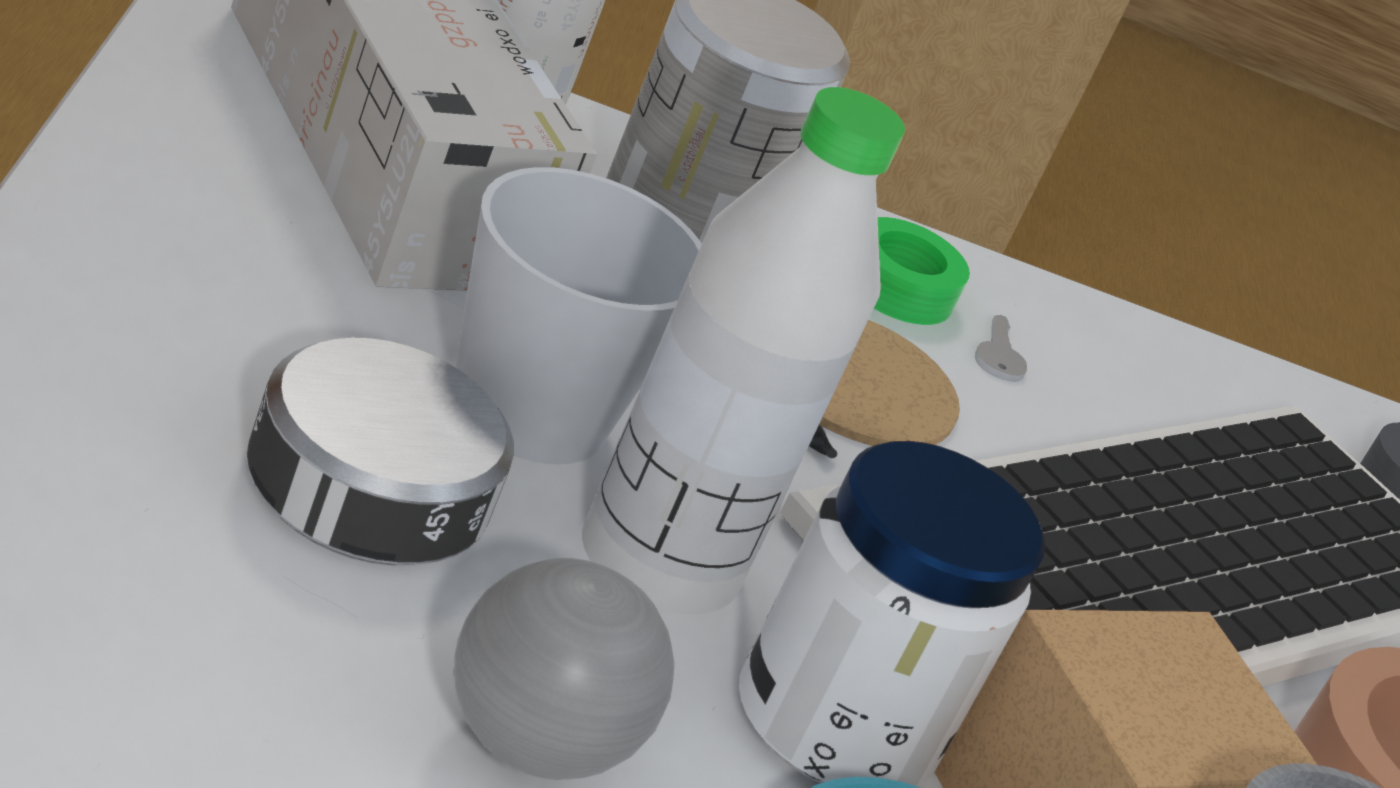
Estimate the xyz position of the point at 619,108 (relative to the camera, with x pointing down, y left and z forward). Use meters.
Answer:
(-0.337, 0.095, 2.976)

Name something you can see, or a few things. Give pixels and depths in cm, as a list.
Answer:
- cup [556,331]: 85.9 cm

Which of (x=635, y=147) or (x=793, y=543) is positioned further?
(x=635, y=147)

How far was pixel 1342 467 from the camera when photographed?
1073 millimetres

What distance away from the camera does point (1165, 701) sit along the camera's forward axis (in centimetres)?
78.5

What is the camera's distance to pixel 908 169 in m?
2.912

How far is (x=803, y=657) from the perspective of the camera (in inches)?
31.28

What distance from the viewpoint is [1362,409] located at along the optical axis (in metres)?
1.160

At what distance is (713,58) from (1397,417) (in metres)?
0.397

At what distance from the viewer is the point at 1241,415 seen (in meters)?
1.084

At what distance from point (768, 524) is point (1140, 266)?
2.337 metres

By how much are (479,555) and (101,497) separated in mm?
126

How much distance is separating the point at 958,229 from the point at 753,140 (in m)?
1.981

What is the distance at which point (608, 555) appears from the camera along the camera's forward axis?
858 mm

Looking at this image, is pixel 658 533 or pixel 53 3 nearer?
pixel 658 533

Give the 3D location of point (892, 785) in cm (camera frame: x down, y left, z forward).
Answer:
(12.1, -5.9, 77.8)

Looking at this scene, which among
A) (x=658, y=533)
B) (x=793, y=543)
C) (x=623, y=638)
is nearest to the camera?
(x=623, y=638)

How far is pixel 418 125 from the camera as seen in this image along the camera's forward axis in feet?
3.035
